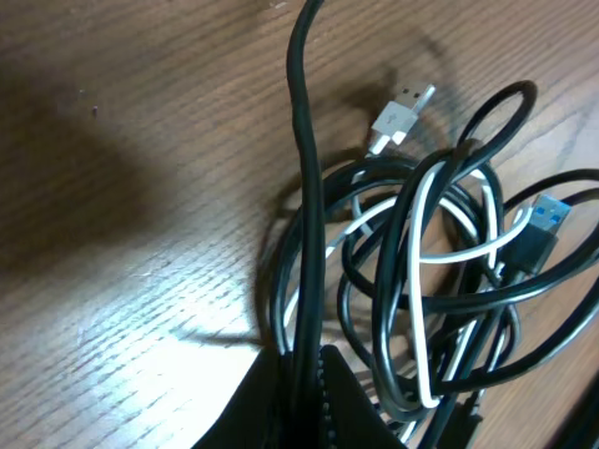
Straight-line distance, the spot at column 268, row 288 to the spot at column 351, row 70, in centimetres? 9.1 centimetres
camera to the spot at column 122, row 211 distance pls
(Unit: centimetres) 12.4 centimetres
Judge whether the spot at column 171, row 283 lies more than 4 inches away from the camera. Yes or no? yes
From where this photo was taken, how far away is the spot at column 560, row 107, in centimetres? 23.9 centimetres
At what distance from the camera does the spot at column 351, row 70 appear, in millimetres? 159 millimetres
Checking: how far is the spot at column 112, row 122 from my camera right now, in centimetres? 11.9 centimetres
